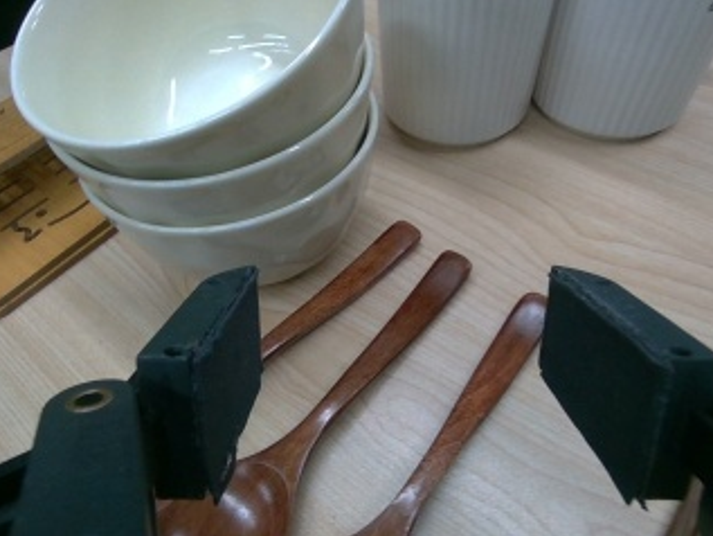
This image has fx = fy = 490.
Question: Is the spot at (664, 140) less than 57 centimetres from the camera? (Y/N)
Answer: Y.

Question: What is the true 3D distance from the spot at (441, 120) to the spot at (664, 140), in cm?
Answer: 12.3

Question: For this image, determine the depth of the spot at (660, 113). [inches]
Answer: 9.8

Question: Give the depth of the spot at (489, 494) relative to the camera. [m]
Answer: 0.164

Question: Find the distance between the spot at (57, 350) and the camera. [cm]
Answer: 21.5

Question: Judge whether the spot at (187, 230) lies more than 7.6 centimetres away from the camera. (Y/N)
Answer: Y.

